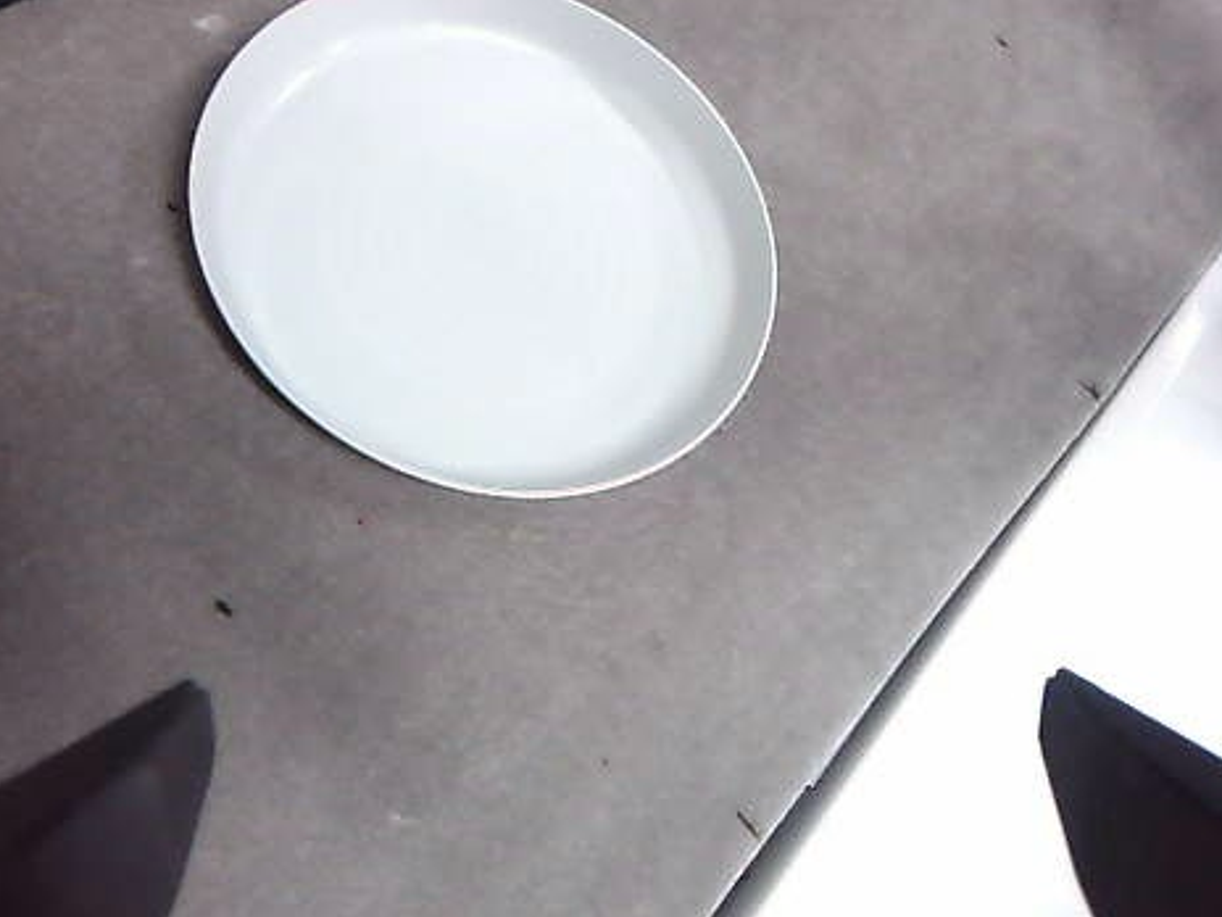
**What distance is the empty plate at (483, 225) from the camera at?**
About 389 mm from the camera.

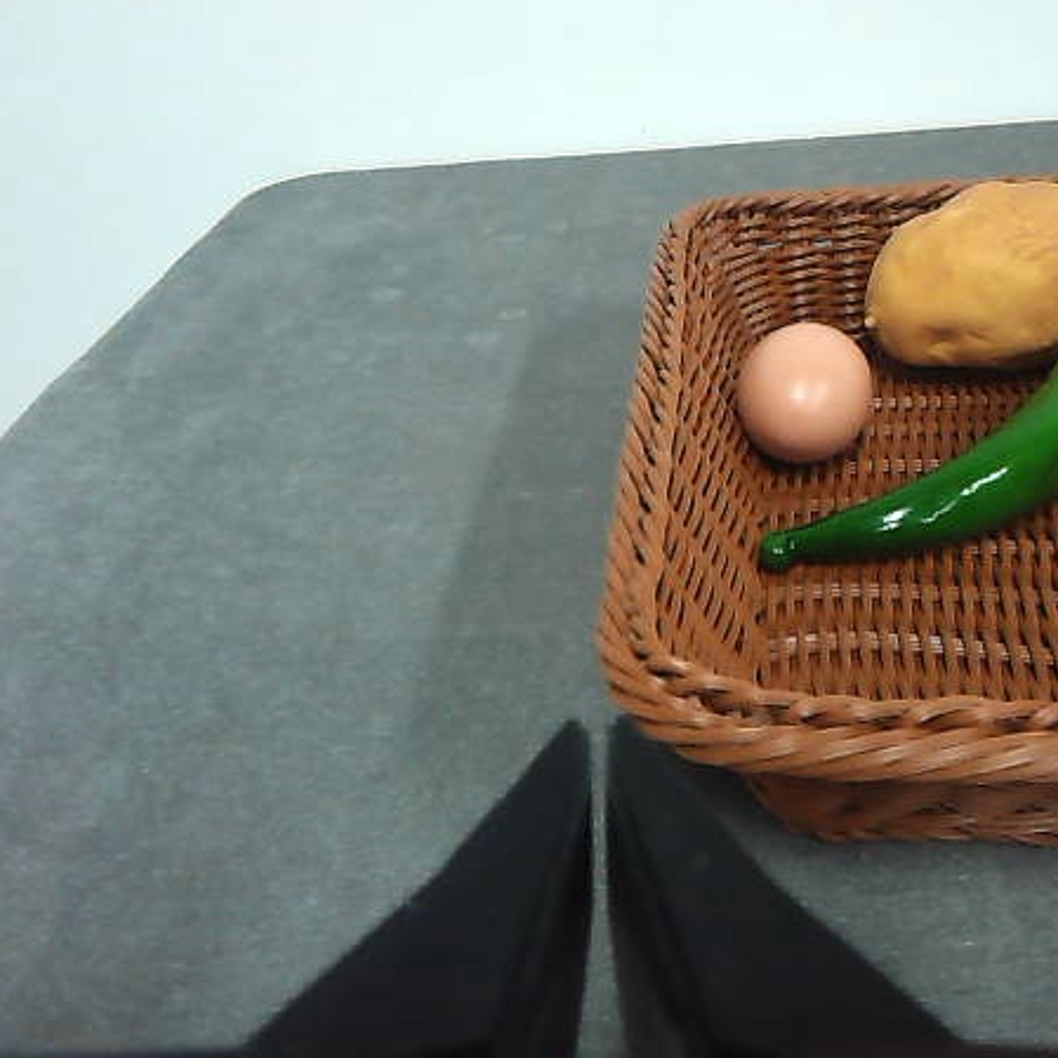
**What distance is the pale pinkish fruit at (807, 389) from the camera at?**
About 332 mm from the camera.

